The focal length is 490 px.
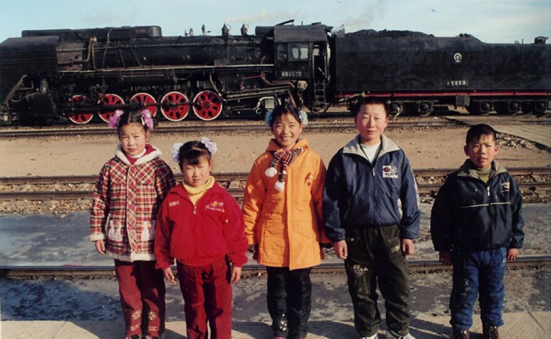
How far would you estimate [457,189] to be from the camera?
10.3 ft

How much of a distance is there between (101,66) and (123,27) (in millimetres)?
1567

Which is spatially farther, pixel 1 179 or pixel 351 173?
pixel 1 179

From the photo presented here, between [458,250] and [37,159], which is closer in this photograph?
[458,250]

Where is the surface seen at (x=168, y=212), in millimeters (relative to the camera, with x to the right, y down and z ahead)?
(-649, 263, 2945)

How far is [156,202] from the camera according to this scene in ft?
10.4

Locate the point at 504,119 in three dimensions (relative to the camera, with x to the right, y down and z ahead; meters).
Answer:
(7.02, -1.54, 14.92)

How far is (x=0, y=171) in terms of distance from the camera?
367 inches

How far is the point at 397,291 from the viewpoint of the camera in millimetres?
3070

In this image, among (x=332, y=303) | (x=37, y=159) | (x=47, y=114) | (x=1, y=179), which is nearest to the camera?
(x=332, y=303)

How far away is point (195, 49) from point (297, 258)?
1398 cm

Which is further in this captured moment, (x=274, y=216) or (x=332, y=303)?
(x=332, y=303)

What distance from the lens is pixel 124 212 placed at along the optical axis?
312 centimetres

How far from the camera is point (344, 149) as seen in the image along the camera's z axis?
3.07 metres

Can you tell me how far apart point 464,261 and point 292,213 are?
3.80 ft

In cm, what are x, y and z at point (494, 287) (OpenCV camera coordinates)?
(140, 76, 313)

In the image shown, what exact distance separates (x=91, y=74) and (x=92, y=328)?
538 inches

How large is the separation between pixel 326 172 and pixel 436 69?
45.6 feet

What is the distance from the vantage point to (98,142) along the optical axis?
1159 cm

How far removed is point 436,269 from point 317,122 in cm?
1008

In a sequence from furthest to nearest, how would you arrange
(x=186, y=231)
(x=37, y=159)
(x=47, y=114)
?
(x=47, y=114) > (x=37, y=159) > (x=186, y=231)

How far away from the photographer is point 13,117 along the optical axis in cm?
1716

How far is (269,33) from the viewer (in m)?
16.1
